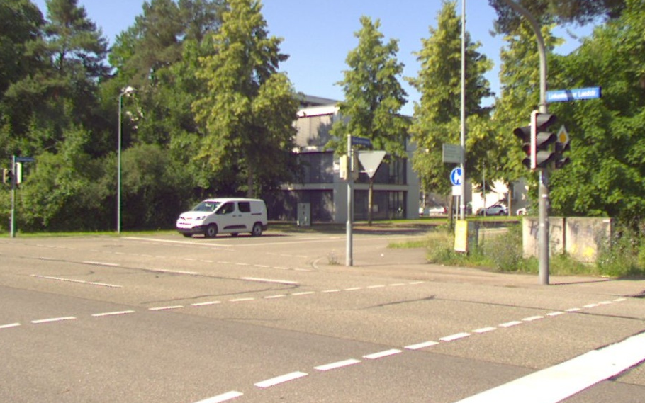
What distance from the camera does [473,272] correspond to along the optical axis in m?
18.1

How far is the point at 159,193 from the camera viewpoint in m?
42.1

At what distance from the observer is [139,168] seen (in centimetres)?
3937

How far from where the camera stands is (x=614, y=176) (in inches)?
715

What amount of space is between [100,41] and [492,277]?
118 ft

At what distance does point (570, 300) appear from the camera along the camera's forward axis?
11722 millimetres

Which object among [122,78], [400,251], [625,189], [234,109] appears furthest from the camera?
[122,78]

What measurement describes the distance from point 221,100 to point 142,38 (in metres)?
20.0

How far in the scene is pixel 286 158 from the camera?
152 ft

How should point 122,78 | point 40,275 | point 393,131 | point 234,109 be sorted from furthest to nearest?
1. point 122,78
2. point 393,131
3. point 234,109
4. point 40,275

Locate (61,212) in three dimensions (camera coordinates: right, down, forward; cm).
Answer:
(-1396, 59, 3759)

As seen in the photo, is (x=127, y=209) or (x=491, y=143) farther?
(x=127, y=209)

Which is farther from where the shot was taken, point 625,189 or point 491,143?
point 491,143

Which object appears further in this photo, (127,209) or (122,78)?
(122,78)

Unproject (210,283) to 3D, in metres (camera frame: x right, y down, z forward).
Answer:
(-2.13, 1.51, 13.50)

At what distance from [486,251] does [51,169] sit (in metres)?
27.0

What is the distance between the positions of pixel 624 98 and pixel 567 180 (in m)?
2.70

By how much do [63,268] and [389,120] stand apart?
32.6m

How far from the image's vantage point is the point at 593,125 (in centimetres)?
1843

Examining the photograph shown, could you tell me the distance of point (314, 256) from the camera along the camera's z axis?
79.7 feet

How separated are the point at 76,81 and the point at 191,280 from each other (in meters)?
33.2

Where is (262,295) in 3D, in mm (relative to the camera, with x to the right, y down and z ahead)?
(-964, 1467, 11422)

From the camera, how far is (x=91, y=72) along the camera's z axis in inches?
1867
